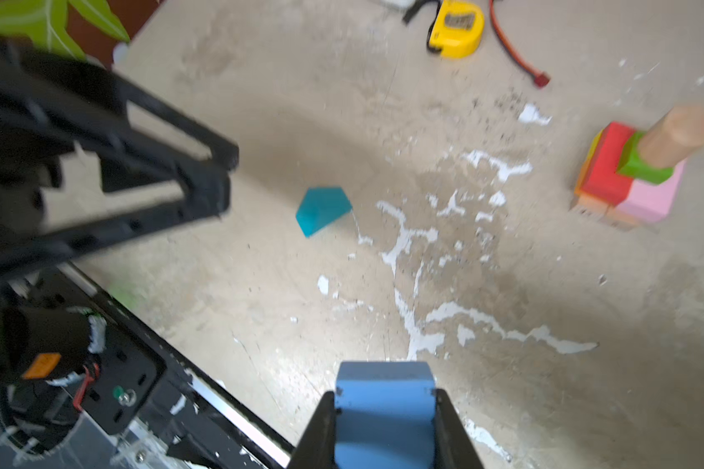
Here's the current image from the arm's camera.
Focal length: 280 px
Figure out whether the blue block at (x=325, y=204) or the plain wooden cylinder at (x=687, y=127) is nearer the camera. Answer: The plain wooden cylinder, I think.
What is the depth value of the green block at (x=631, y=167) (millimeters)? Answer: 214 millimeters from the camera.
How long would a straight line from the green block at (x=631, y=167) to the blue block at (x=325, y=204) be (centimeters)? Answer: I get 25.5 centimeters.
